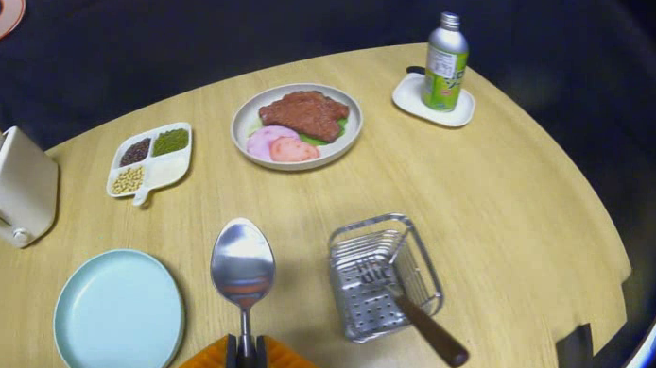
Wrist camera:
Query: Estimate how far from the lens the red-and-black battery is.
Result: The camera can't see the red-and-black battery from here.
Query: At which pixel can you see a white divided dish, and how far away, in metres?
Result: (x=150, y=161), 0.470 m
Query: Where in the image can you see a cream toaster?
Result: (x=10, y=194)
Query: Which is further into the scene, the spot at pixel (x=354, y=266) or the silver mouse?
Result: This image doesn't seem to have a silver mouse in it.
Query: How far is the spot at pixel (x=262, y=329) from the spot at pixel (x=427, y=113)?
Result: Around 0.452 m, point to point.
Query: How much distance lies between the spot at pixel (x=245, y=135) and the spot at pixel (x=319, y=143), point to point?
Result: Roughly 0.123 m.
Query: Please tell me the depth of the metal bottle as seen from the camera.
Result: Approximately 0.420 m.
